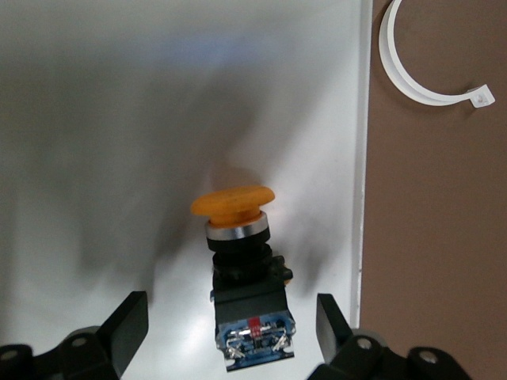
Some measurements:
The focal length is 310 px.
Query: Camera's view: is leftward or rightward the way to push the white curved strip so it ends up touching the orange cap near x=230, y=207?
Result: Leftward
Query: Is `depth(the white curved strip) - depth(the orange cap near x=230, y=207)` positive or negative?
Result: Positive
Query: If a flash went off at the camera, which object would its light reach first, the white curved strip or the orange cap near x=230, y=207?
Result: The orange cap
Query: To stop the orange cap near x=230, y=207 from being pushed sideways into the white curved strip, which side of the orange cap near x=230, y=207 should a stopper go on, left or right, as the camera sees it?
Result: Right
